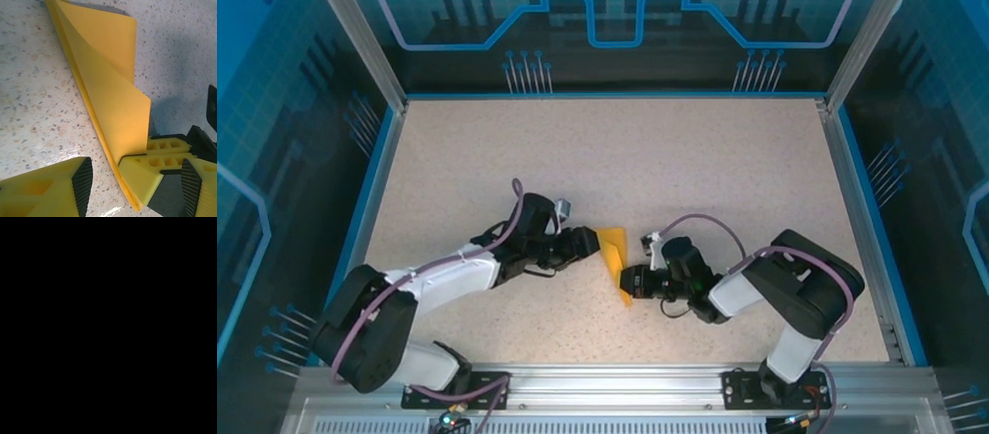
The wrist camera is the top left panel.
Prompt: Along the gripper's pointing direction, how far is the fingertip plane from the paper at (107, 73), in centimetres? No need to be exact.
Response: 6 centimetres along the approach axis.

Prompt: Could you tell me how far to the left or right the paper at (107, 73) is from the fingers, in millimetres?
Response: Close to 21 millimetres to the left.

